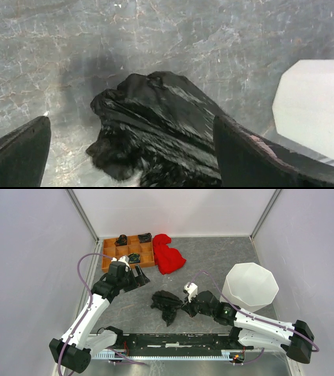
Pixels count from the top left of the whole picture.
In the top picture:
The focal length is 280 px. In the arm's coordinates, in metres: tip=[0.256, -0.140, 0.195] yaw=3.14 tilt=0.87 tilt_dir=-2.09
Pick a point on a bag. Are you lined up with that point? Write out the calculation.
Bag: pixel (160, 125)
Spot straight below the gripper: (46, 81)
Offset right in the picture: about 0.084 m
Offset up in the picture: about -0.038 m
Picture right, in the arm's axes = (cos(yaw), sin(yaw)) = (cos(3.14), sin(3.14)) = (-1.000, 0.002)
Picture up, in the arm's axes = (-sin(yaw), cos(yaw)) = (-0.002, -1.000)
Move = offset right * picture right + offset up * picture up = 0.084 * (-1.000, 0.002) + (-0.038) * (-0.002, -1.000) = (-0.084, 0.038) m
Target = tip + move = (0.256, -0.140) + (-0.084, 0.038) = (0.172, -0.102) m
Distance to move = sqrt((-0.084)^2 + 0.038^2) = 0.092 m
Lined up (within 0.02 m)? 0.092 >= 0.02, so no
